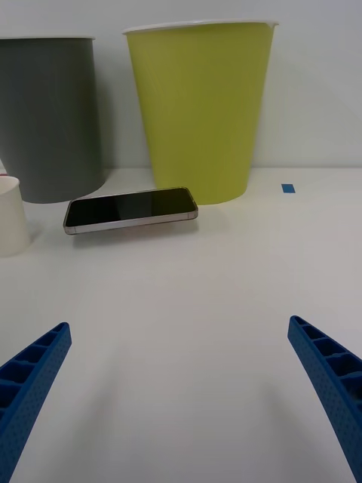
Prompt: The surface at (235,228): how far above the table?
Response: approx. 0.0 inches

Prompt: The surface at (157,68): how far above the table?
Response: approx. 7.3 inches

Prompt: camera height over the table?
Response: approx. 7.9 inches

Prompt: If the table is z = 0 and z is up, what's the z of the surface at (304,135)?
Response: approx. 2.4 inches

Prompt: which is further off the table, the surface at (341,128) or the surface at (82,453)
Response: the surface at (341,128)

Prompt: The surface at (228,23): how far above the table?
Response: approx. 8.9 inches

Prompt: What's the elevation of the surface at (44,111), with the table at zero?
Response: approx. 5.6 inches

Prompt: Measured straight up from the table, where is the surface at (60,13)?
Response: approx. 10.5 inches

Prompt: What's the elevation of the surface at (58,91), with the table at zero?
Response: approx. 6.5 inches

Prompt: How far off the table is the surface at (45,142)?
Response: approx. 3.9 inches

